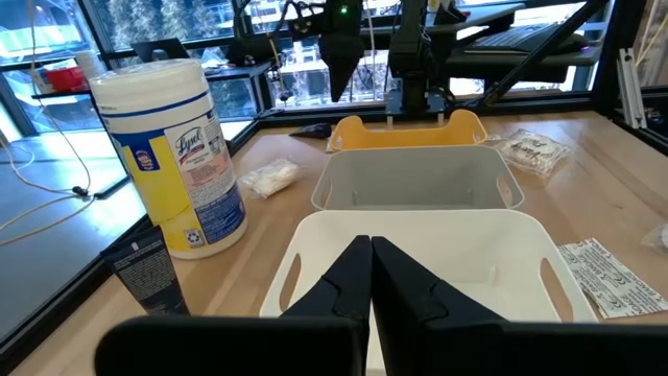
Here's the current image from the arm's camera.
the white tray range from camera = 28.9 centimeters
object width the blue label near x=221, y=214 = 5.7 centimeters
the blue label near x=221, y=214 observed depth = 39.4 centimeters
